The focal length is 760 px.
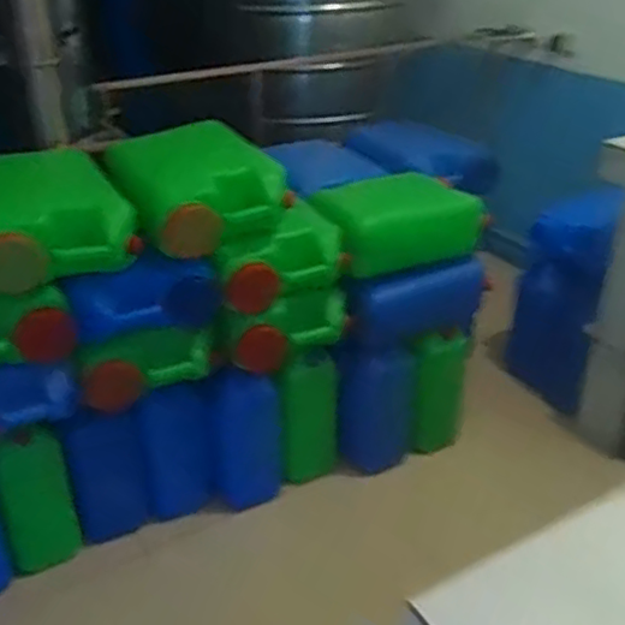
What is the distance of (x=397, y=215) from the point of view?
6.152 ft

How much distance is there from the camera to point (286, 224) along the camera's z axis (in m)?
1.728

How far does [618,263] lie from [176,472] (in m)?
1.322

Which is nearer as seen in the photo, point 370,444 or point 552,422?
point 370,444

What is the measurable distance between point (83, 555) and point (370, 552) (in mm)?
778

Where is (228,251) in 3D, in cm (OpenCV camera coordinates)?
(-18.7, -13.6, 169.7)

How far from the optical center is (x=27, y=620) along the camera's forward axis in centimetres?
179.7

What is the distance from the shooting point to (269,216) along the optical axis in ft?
5.561

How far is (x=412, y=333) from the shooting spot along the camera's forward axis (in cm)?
204.8

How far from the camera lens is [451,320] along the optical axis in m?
2.070

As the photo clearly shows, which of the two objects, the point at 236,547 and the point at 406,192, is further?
the point at 406,192

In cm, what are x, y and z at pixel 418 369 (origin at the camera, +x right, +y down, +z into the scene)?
(29.3, 15.7, 209.6)

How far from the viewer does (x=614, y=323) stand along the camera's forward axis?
7.059 ft

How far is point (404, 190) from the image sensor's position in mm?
1893

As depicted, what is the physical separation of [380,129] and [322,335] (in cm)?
89.8

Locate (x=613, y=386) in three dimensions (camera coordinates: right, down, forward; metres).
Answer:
(0.865, 0.212, 2.188)

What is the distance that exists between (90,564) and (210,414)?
0.464 m

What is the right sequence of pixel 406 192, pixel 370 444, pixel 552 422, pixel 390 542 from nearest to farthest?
pixel 390 542, pixel 406 192, pixel 370 444, pixel 552 422

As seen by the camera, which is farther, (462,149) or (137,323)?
(462,149)

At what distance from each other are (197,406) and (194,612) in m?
0.503

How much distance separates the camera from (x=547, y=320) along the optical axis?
7.790ft

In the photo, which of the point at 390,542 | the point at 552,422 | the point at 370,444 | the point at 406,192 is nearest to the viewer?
the point at 390,542

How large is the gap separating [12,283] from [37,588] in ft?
2.609
